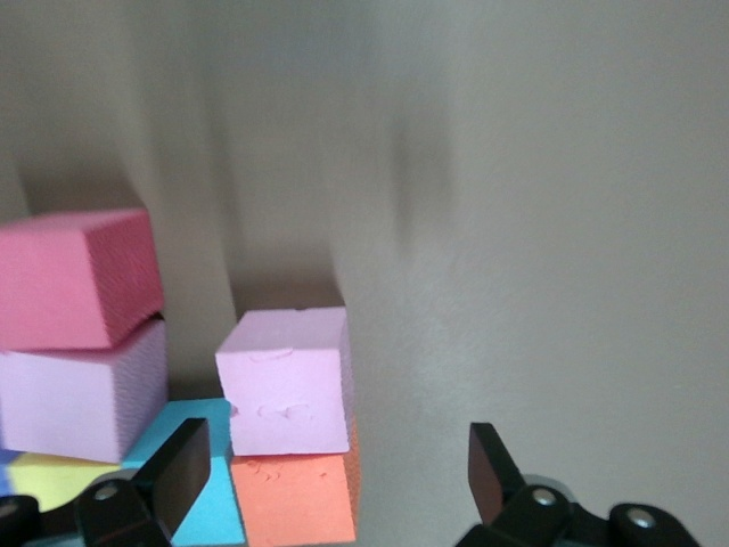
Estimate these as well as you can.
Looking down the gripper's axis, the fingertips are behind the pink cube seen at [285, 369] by 5.0 cm.
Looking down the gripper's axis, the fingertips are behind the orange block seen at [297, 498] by 6.3 cm.
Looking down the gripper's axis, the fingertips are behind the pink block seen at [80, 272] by 4.4 cm.
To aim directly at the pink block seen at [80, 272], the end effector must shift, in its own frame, up.
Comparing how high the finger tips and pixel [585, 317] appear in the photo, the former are lower.
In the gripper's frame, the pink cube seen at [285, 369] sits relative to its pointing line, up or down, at 1.4 cm up.
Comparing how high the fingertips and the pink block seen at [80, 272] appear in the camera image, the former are lower.
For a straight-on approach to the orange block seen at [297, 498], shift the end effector 2.7 cm left and 6.0 cm down.
